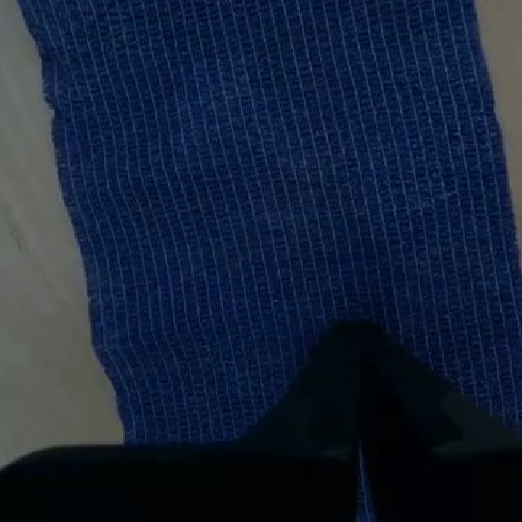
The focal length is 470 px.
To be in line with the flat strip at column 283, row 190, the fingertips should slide two centimetres to the left.
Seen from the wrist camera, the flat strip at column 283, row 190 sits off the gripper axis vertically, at three centimetres up.
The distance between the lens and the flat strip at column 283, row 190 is ten centimetres.
